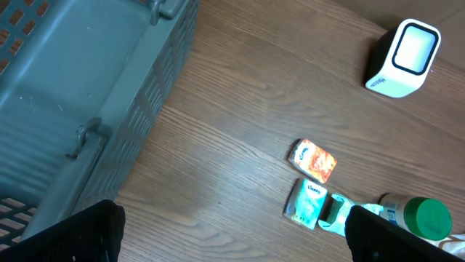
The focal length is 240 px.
| end effector approach offset of the snack bag located at [312, 160] | 28.6 centimetres |
| lateral correction for the snack bag located at [312, 160] | 14.1 centimetres right |
| gripper tip distance to the jar located at [420, 214] | 42.4 centimetres |
